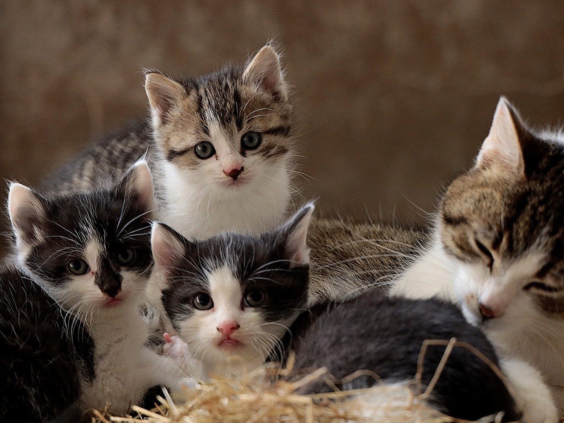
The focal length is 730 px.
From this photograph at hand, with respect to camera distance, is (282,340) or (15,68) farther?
(15,68)

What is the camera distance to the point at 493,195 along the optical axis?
7.29 feet

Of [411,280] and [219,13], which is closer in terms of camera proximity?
[411,280]

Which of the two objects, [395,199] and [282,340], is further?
[395,199]

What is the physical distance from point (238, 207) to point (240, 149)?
25 cm

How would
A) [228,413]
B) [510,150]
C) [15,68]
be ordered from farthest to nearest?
[15,68], [510,150], [228,413]

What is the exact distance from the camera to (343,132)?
19.1ft

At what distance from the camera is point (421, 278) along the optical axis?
96.5 inches

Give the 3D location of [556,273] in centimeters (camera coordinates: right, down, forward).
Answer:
(77, 17, 206)

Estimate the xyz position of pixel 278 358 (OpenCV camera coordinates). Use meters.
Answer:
(-0.01, 0.46, 2.28)

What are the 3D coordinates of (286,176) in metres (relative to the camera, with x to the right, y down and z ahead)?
(0.02, -0.16, 3.29)

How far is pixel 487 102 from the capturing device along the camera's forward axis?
5.94 meters

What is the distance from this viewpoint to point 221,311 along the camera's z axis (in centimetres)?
230

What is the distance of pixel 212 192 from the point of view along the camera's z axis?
10.0 feet

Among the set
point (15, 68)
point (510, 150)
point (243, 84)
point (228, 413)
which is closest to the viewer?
point (228, 413)

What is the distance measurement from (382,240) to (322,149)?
294 centimetres

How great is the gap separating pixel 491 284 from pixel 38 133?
4.27m

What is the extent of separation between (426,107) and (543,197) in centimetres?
384

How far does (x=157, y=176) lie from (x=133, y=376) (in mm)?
1169

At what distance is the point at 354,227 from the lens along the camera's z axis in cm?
326

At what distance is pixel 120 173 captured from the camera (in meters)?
3.30

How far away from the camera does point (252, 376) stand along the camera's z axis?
2.01 meters

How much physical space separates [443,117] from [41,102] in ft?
10.3
